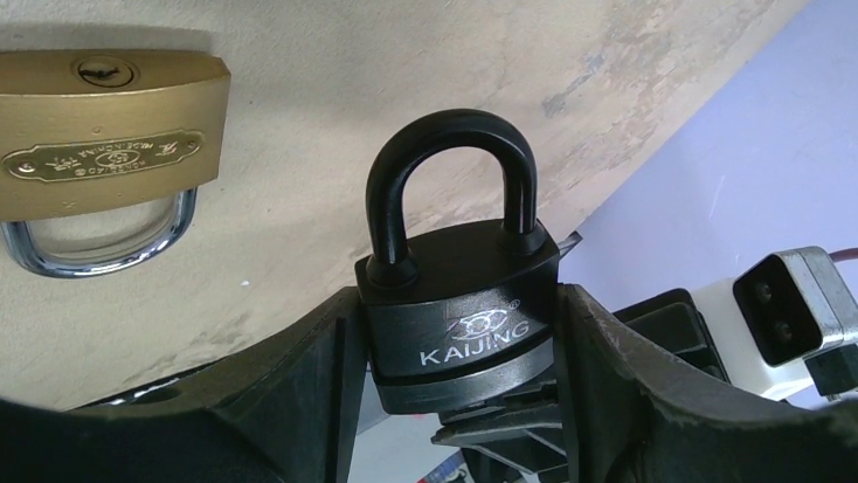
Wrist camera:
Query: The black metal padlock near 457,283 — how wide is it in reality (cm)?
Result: 5.1 cm.
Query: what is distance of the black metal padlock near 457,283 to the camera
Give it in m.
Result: 0.123 m.
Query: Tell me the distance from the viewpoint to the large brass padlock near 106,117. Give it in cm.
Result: 13.7 cm.
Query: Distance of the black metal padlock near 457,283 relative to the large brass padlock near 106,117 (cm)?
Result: 10.8 cm.
